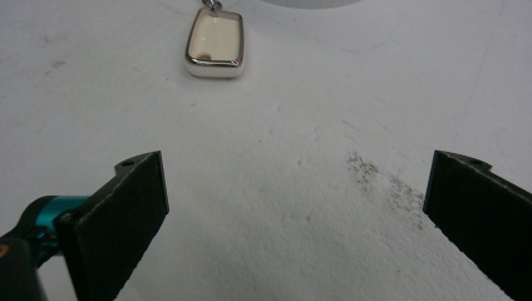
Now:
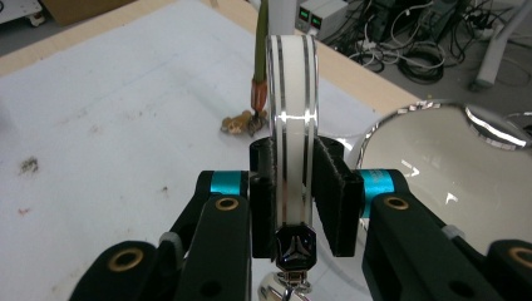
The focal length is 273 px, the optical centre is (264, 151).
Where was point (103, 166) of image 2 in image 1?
out of view
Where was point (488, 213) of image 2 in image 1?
out of view
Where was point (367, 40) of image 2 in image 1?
out of view
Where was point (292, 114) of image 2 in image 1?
out of view
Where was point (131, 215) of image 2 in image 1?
out of view
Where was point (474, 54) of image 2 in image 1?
out of view
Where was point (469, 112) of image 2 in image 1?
out of view
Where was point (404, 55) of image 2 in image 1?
out of view
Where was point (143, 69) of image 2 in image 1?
out of view
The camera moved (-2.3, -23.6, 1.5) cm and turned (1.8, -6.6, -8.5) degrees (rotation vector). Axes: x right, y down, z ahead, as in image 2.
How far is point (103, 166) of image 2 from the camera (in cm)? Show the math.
Same point in image 1: out of view, so can't triangulate
Depth by eye: about 29.4 cm
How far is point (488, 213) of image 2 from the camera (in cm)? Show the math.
Same point in image 1: out of view, so can't triangulate
Depth by eye: about 20.3 cm
